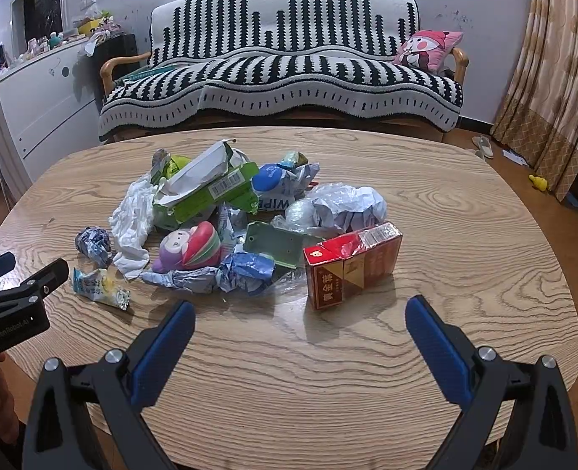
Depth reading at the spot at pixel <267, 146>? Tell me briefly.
17.1 inches.

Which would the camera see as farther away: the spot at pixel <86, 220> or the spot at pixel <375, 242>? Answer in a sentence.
My answer is the spot at pixel <86, 220>.

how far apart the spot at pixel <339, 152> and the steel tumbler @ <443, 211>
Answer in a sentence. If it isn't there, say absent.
absent

